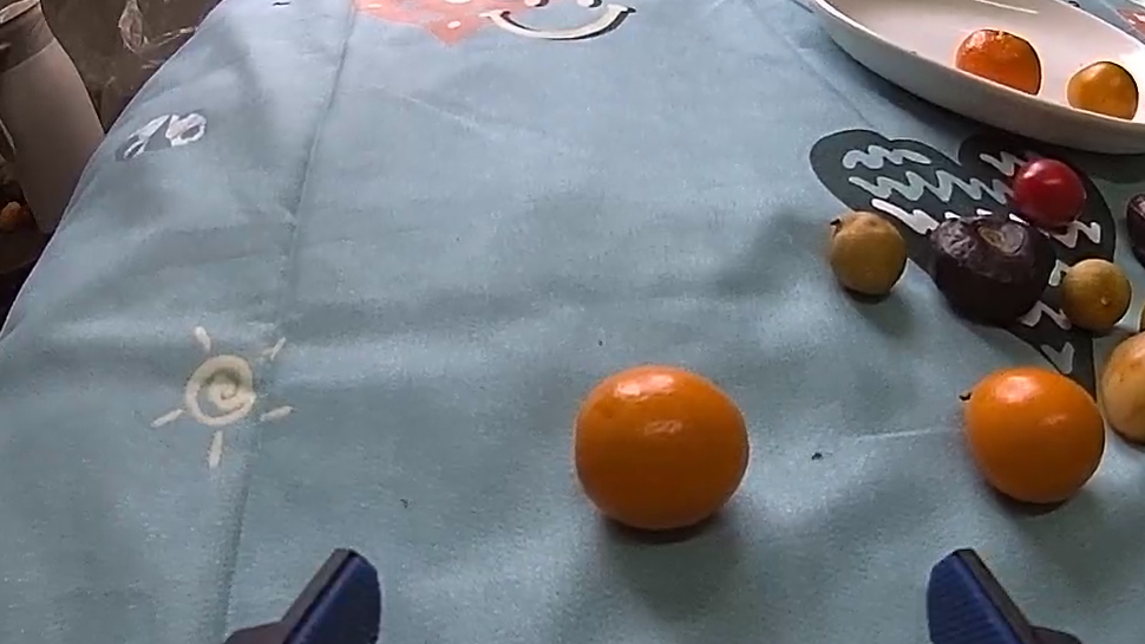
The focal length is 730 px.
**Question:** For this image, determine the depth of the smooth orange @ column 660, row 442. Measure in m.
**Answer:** 0.154 meters

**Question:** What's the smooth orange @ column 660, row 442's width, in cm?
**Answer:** 3.9 centimeters

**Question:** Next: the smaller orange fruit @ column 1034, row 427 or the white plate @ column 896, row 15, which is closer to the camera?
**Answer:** the smaller orange fruit

